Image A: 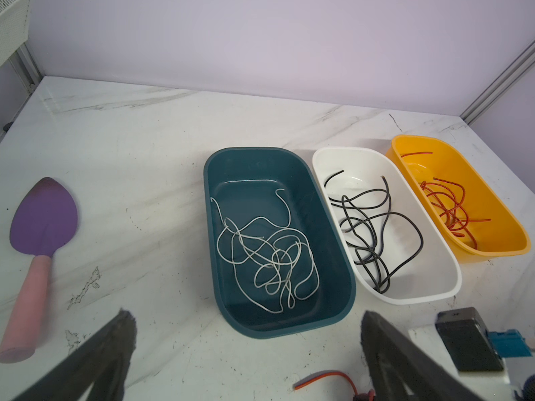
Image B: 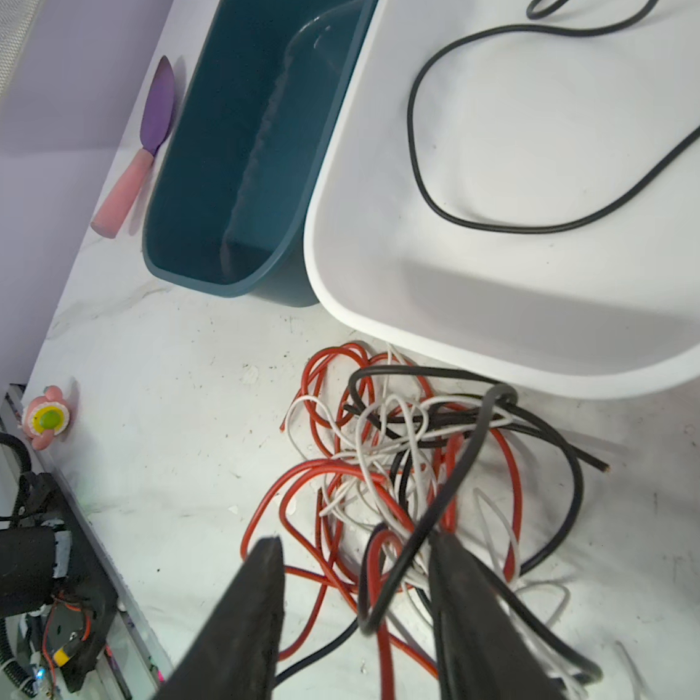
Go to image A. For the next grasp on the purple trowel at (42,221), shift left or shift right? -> left
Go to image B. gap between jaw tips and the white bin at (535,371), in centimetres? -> about 6.9 cm
